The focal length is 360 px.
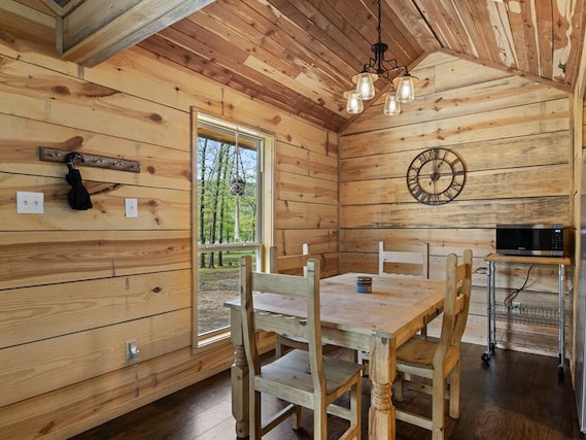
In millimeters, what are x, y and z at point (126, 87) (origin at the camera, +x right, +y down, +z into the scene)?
(-1053, -841, 2340)

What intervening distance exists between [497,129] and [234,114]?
2.44 metres

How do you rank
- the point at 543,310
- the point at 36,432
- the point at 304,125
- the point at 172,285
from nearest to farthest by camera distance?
the point at 36,432 → the point at 172,285 → the point at 543,310 → the point at 304,125

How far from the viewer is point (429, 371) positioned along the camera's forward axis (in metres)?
1.83

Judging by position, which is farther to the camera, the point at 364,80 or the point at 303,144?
the point at 303,144

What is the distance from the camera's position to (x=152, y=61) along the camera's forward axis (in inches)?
97.5

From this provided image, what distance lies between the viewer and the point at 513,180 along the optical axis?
3.28m

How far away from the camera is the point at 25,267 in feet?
6.28

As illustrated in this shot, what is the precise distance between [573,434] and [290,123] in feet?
10.4

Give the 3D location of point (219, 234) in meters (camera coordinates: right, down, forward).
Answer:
(-0.60, 0.12, 3.03)

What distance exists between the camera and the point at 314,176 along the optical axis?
398 centimetres

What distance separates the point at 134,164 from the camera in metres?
2.37

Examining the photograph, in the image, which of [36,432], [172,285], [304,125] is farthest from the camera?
[304,125]

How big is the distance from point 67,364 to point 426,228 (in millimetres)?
3204

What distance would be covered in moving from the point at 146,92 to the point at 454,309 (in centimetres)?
229

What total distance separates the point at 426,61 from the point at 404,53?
34 centimetres

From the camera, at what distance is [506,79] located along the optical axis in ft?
10.9

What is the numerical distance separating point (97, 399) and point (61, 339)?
444 millimetres

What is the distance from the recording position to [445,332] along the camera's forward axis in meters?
1.78

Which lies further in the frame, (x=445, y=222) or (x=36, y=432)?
(x=445, y=222)

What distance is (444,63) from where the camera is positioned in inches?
142

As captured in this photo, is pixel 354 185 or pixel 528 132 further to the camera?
pixel 354 185

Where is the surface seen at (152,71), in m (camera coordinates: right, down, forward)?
(-0.94, -1.00, 2.48)
